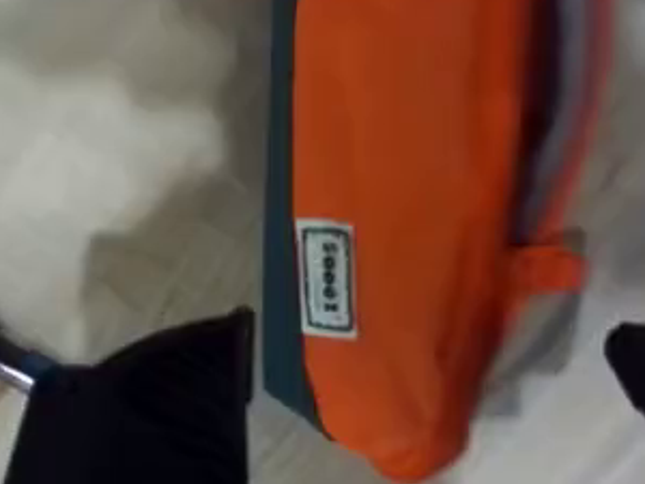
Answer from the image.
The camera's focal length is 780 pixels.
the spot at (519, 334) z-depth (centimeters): 31.3
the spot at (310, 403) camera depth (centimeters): 26.9
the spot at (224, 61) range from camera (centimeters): 27.3
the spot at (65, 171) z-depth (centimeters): 26.8
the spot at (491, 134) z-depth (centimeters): 19.7
